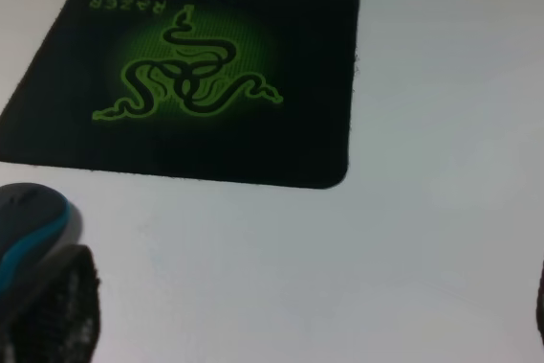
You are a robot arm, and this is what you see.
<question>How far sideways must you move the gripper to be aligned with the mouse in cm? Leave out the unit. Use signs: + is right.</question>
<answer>-17.2</answer>
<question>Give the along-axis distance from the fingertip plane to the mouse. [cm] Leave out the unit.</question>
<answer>24.0</answer>
